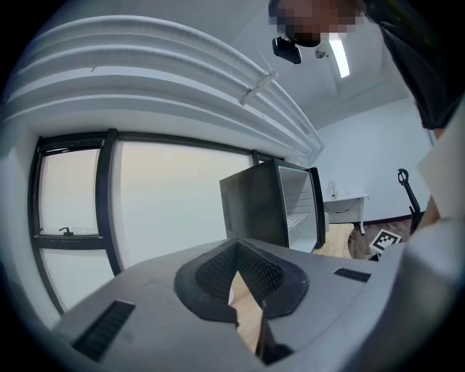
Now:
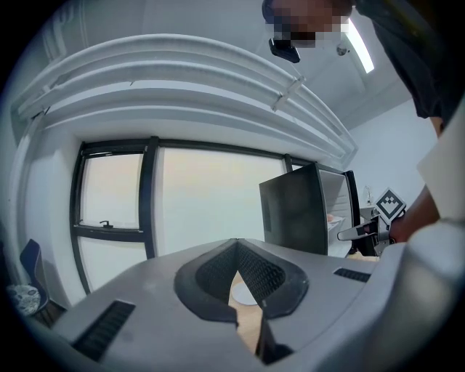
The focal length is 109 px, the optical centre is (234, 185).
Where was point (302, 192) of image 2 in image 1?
[263, 188]
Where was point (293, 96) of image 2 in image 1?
[263, 91]
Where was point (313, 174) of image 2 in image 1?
[273, 169]
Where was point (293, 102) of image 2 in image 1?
[262, 97]
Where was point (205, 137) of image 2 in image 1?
[168, 130]
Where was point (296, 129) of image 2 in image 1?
[264, 125]
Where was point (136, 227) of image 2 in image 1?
[96, 232]
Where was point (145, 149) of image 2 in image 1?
[102, 143]
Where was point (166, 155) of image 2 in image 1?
[125, 150]
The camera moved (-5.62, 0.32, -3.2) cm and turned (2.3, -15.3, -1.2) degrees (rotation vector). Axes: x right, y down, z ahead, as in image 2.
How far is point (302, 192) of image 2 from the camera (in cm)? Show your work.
Match in image 1: (263, 188)
Lens distortion: too large to triangulate
Estimated depth ≈ 36.5 cm
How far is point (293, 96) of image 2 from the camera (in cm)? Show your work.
Match in image 1: (263, 91)
Lens distortion: too large to triangulate
Estimated depth ≈ 79.5 cm
